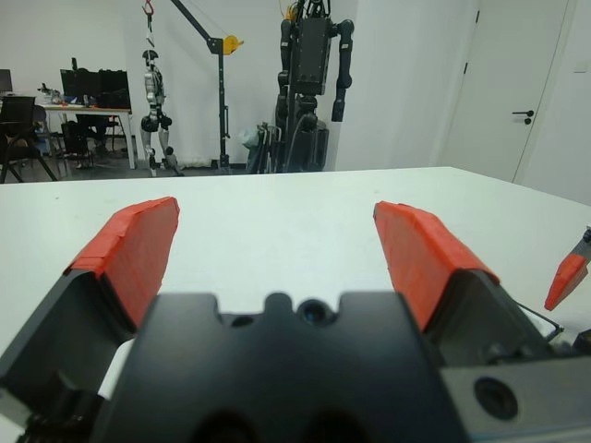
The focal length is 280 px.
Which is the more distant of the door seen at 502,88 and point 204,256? the door seen at 502,88
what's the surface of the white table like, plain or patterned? plain and smooth
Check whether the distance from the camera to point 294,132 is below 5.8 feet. no
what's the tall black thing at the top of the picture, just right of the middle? it's a black humanoid robot with its arms hanging down.
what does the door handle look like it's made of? it looks like dark metal.
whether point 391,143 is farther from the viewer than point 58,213 yes
